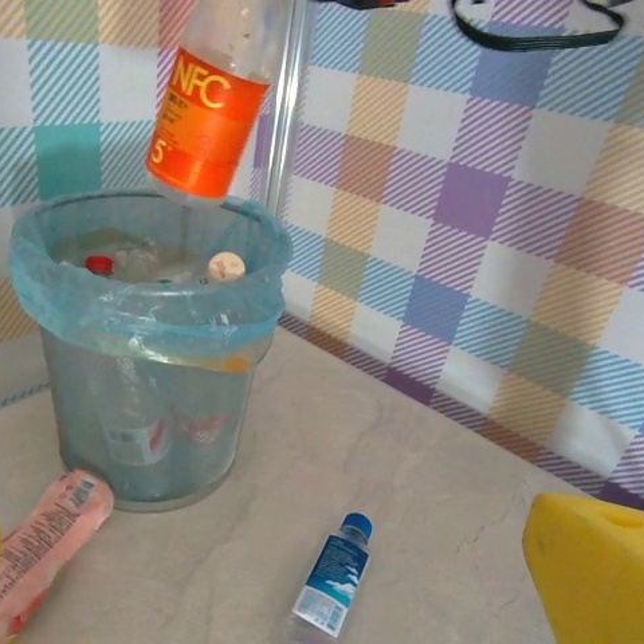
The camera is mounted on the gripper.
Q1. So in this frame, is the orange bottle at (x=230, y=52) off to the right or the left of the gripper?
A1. left

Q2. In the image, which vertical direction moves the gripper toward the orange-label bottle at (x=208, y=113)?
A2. up

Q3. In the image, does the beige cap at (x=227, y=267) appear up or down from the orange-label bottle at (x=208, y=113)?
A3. down

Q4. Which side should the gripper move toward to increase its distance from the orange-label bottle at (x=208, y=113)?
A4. right

